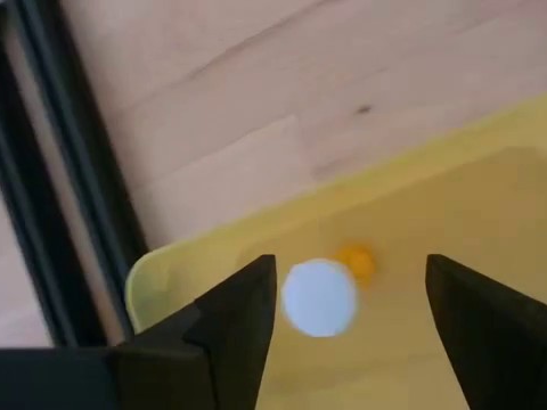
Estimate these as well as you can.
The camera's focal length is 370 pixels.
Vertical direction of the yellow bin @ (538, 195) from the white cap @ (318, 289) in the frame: up
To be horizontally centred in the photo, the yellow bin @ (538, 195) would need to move left.
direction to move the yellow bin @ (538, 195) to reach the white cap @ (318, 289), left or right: left
